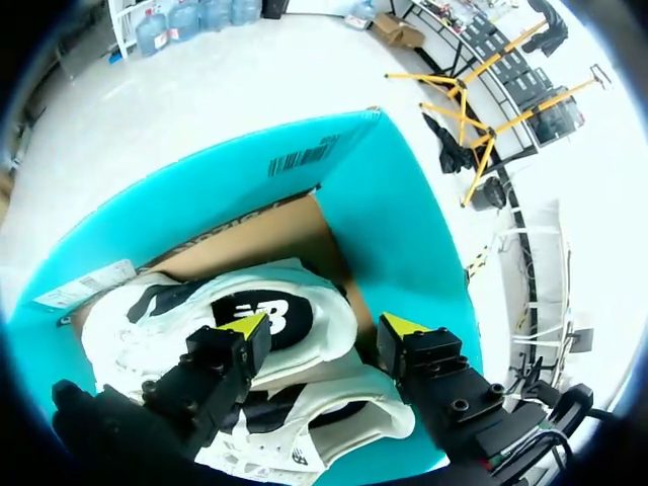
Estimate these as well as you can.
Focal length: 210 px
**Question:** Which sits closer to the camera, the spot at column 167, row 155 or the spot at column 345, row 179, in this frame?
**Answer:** the spot at column 345, row 179

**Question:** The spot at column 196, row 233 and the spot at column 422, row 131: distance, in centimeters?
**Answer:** approx. 176.8 cm

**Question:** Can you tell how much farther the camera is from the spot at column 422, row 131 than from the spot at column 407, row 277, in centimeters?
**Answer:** approx. 128.0 cm

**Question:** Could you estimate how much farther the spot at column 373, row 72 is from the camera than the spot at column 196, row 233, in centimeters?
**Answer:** approx. 122.8 cm

